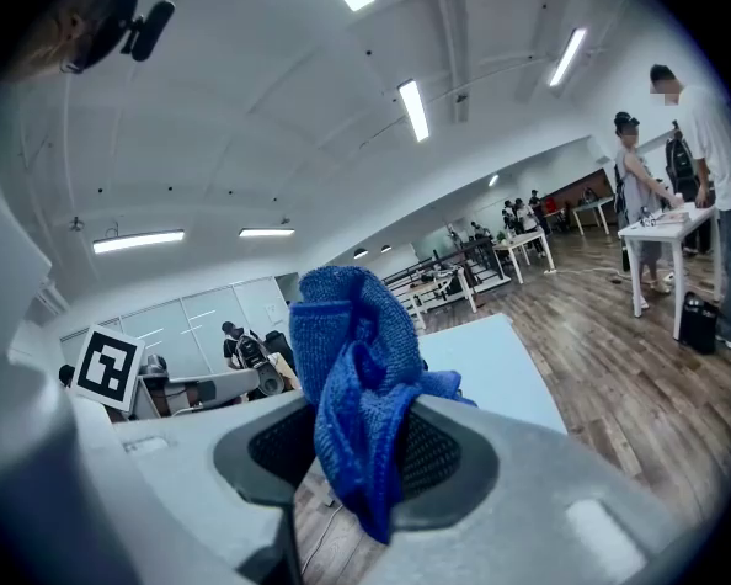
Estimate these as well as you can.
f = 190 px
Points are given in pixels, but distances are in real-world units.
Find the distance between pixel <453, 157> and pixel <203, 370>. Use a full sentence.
Taking depth into account, pixel <453, 157> and pixel <203, 370> are 6.19 meters apart.
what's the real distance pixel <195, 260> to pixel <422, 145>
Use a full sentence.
Pixel <422, 145> lies at a distance from pixel <195, 260> of about 5.24 meters.
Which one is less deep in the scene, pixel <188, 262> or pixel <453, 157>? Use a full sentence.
Of pixel <453, 157> and pixel <188, 262>, the one nearer the lens is pixel <188, 262>.
